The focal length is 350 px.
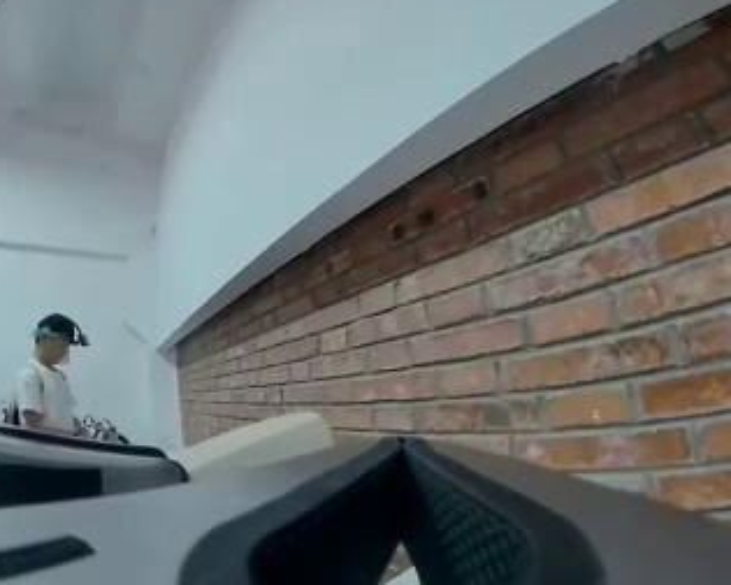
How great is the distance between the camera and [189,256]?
59.56 inches

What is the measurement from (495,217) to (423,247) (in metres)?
0.15

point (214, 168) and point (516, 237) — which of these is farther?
point (214, 168)

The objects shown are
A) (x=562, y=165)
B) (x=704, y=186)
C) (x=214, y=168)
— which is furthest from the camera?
(x=214, y=168)

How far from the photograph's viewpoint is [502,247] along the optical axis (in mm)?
500

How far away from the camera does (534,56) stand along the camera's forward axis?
32.2 centimetres

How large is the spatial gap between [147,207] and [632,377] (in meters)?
3.37

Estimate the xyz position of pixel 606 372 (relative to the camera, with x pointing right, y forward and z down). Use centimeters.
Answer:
(29.6, 37.4, 10.4)

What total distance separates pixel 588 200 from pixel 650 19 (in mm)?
236

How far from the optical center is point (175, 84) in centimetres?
222.6

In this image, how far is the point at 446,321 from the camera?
57.9 centimetres

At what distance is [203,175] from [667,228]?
161.9 cm

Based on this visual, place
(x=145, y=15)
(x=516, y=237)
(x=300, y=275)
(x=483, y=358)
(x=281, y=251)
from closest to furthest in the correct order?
(x=516, y=237) → (x=483, y=358) → (x=281, y=251) → (x=300, y=275) → (x=145, y=15)

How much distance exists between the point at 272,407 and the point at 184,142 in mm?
1829

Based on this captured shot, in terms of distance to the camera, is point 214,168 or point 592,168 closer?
point 592,168

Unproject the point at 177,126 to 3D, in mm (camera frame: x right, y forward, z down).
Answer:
(-1513, 2465, -1285)

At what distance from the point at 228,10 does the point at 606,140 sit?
2.31m

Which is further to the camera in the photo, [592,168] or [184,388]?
[184,388]

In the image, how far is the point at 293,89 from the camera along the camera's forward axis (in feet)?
2.55

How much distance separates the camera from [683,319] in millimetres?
306

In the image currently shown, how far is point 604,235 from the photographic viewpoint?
0.38 meters

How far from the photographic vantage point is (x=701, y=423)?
0.28 meters

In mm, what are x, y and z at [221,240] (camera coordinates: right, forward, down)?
(-476, 1119, -167)
